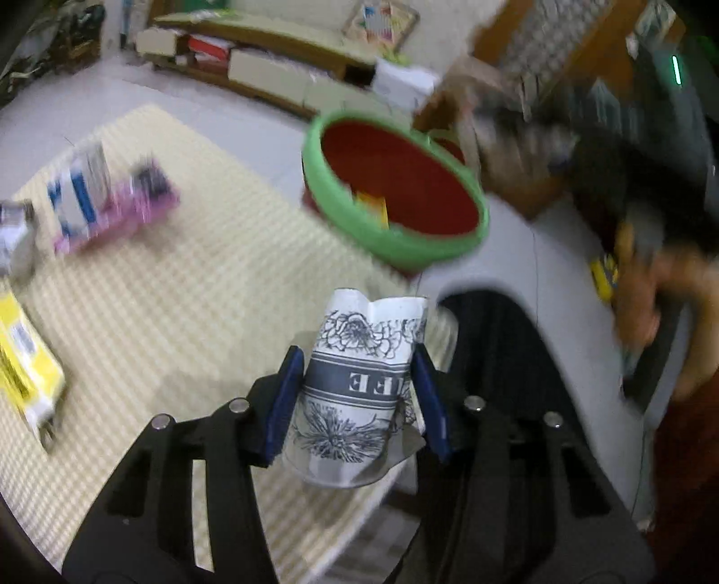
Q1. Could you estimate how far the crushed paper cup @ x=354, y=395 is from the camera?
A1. The crushed paper cup @ x=354, y=395 sits about 100 millimetres away.

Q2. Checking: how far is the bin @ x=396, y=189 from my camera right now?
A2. Estimated at 439 millimetres.

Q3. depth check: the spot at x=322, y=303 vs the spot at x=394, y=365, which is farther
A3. That's the spot at x=322, y=303.

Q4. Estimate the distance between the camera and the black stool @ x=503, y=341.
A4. Somewhere near 226 millimetres.

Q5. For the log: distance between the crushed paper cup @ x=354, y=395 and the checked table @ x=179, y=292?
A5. Roughly 155 millimetres.

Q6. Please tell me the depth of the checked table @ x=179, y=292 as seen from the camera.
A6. The depth is 175 millimetres.

